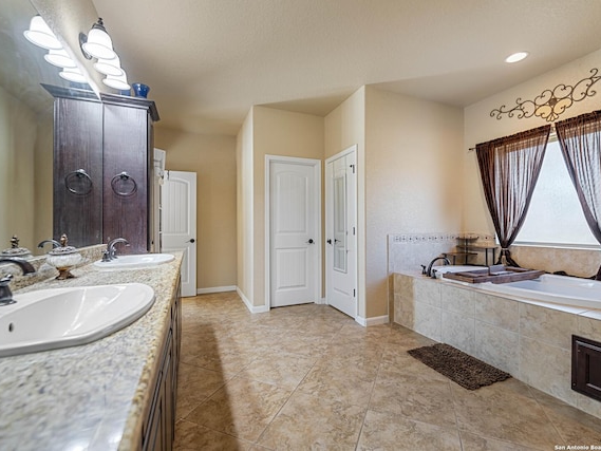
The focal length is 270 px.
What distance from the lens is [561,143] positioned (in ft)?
8.24

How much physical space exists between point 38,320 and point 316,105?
129 inches

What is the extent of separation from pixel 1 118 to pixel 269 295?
9.49 feet

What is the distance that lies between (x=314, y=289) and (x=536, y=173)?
2.82 meters

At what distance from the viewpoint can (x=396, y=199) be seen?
3.06m

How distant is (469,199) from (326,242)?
189 centimetres

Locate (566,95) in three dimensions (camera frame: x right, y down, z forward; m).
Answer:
(2.49, -1.21, 2.51)

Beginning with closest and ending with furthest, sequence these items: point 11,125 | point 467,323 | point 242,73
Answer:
point 11,125 → point 467,323 → point 242,73

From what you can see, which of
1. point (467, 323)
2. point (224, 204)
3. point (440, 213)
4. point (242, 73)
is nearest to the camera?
point (467, 323)

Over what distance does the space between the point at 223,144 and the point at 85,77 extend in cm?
288

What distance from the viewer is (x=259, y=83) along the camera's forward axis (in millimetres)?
2897

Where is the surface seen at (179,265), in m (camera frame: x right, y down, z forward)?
(-0.80, 0.27, 1.85)

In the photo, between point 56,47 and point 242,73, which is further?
point 242,73

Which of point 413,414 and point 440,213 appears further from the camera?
point 440,213

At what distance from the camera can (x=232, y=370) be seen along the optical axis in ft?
6.79

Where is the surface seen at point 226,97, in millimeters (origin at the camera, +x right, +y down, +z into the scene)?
(-857, -1490, 3229)

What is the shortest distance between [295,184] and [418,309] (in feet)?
6.94

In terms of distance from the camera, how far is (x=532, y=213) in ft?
9.32

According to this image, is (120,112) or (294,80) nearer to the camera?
(120,112)

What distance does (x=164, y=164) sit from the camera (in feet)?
13.0

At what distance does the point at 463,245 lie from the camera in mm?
3408

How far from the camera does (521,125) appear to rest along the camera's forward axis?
2.89 metres

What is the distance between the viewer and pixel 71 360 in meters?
0.56
